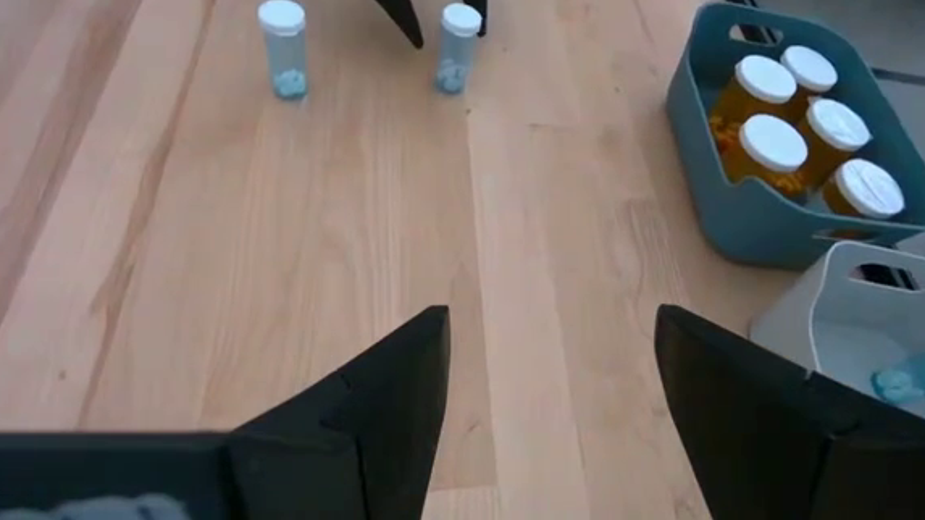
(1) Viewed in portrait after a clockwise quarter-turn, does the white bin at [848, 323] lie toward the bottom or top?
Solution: bottom
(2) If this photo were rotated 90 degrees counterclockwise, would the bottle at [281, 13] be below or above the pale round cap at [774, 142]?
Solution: below
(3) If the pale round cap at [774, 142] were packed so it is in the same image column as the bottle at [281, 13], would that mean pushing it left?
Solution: yes
